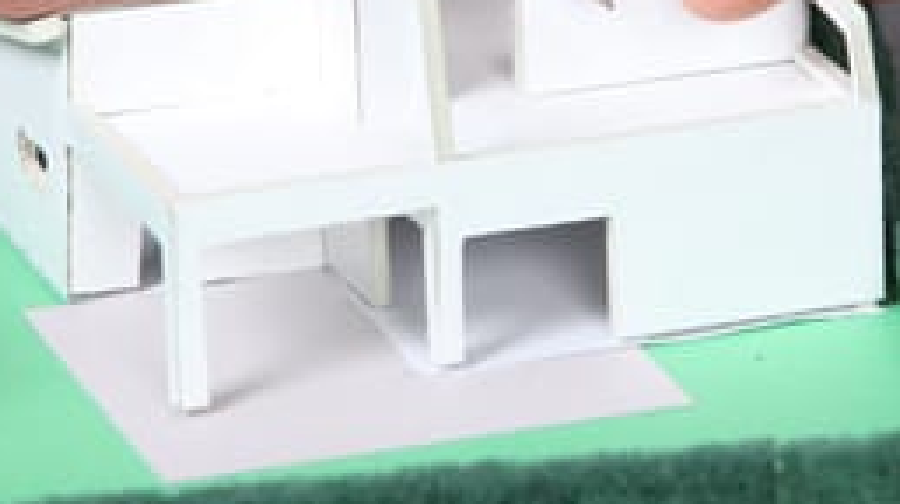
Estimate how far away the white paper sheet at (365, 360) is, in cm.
75.5
